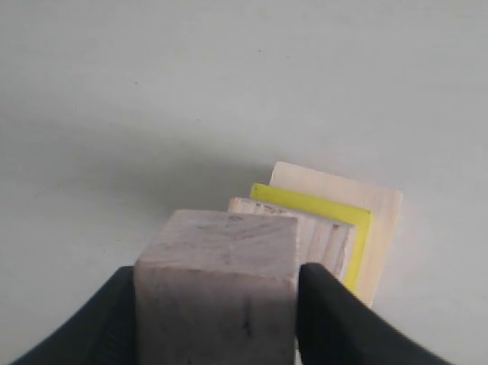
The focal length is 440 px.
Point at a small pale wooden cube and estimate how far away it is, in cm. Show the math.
Position in the image: (217, 275)
Endpoints: (136, 307), (294, 313)
Apparent size = sqrt((294 - 136)^2 + (313 - 307)^2) = 158 px
Actual size: about 3.6 cm
Depth = focal length * actual size / apparent size = 440 * 3.6 / 158 = 10.0 cm
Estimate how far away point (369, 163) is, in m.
0.34
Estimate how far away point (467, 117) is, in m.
0.32
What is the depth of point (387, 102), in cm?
34.4
